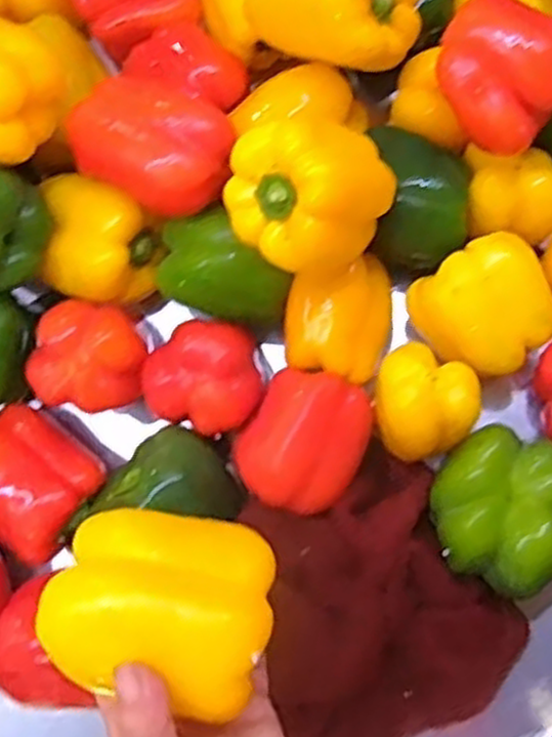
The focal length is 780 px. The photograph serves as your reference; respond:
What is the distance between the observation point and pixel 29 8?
549 millimetres

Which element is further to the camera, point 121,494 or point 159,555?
point 121,494

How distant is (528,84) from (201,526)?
301 mm

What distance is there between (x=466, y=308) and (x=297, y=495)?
0.505 ft

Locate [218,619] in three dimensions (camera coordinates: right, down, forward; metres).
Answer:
(-0.023, 0.105, 0.350)

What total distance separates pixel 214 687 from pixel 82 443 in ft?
0.763

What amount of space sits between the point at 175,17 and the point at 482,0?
22.7 centimetres

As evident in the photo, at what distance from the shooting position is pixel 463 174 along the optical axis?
502 millimetres

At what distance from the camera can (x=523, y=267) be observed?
1.548ft

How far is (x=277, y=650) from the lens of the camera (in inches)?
19.65

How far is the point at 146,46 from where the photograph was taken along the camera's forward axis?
54.1 cm

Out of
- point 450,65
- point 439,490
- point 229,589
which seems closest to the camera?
point 229,589

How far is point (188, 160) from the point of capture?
0.470 m

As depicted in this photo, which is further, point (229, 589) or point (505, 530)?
point (505, 530)

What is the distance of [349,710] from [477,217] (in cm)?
32.6

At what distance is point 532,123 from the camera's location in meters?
0.437

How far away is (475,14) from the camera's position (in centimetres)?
43.2

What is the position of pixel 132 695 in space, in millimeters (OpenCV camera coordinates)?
(-55, 128, 336)

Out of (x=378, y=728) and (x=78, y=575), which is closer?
(x=78, y=575)

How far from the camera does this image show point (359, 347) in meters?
0.505

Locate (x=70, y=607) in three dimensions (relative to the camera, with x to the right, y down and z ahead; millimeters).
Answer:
(-88, 102, 365)

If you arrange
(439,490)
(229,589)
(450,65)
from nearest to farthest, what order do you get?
1. (229,589)
2. (450,65)
3. (439,490)

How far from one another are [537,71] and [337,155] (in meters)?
0.126
